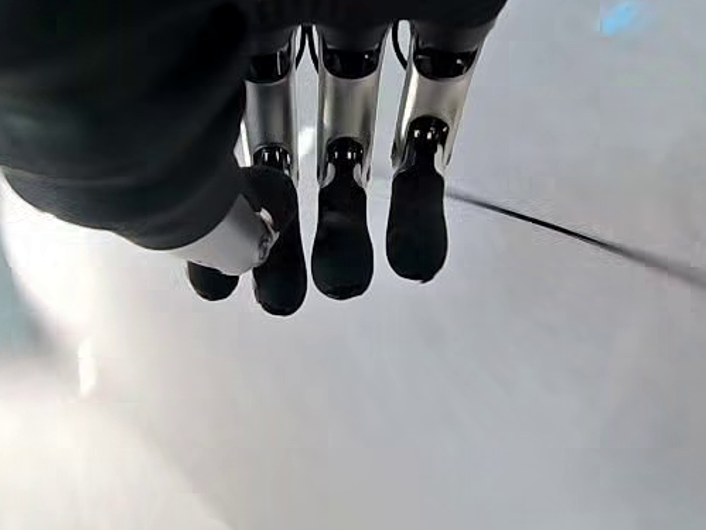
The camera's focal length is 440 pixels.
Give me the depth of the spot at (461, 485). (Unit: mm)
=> ~606 mm
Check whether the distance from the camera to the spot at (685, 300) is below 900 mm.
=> Yes
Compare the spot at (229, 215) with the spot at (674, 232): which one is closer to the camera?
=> The spot at (229, 215)
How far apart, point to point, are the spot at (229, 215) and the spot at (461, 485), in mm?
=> ~618 mm
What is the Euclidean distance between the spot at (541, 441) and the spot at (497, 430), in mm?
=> ~47 mm
